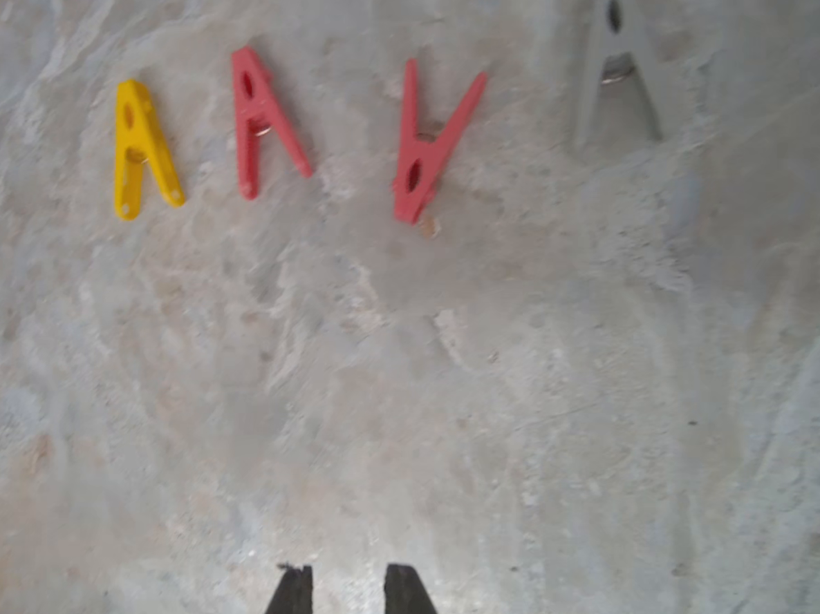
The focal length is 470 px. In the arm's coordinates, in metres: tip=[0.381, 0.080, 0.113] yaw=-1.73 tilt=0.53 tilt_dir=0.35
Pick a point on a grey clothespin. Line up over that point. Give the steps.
Grey clothespin: at (619, 39)
Going straight down, the gripper lands at: (417, 455)
Offset right in the image ≈ 0.068 m
Offset up in the image ≈ 0.140 m
Image right, in the arm's axes = (cos(yaw), sin(yaw)) = (cos(-1.73), sin(-1.73)) = (-0.159, -0.987)
Image up, in the arm's axes = (-sin(yaw), cos(yaw)) = (0.987, -0.159)
Move = offset right * image right + offset up * image up = 0.068 * (-0.159, -0.987) + 0.140 * (0.987, -0.159) = (0.127, -0.089) m
New position = tip + move = (0.381, 0.080) + (0.127, -0.089) = (0.508, -0.009) m
Length of the move = sqrt(0.127^2 + (-0.089)^2) = 0.155 m
Lined up before the move (within 0.02 m)? 0.155 >= 0.02, so no
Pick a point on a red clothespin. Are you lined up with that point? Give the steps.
Red clothespin: at (420, 163)
Going straight down, the gripper lands at: (417, 455)
Offset right in the image ≈ 0.002 m
Offset up in the image ≈ 0.108 m
Image right, in the arm's axes = (cos(yaw), sin(yaw)) = (cos(-1.73), sin(-1.73)) = (-0.159, -0.987)
Image up, in the arm's axes = (-sin(yaw), cos(yaw)) = (0.987, -0.159)
Move = offset right * image right + offset up * image up = 0.002 * (-0.159, -0.987) + 0.108 * (0.987, -0.159) = (0.106, -0.019) m
New position = tip + move = (0.381, 0.080) + (0.106, -0.019) = (0.487, 0.061) m
Length of the move = sqrt(0.106^2 + (-0.019)^2) = 0.108 m
Lined up (within 0.02 m)? 0.108 >= 0.02, so no
